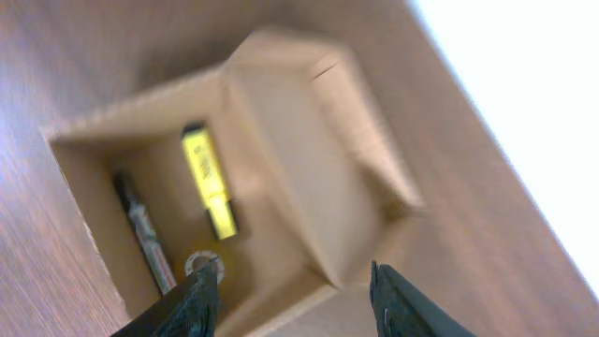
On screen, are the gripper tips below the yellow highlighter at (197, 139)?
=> yes
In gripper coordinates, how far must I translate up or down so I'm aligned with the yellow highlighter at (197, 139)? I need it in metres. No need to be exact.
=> 0.03 down
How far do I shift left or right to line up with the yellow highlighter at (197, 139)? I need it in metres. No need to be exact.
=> 0.10 left
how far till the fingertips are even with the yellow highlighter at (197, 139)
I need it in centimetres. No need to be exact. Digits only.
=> 21
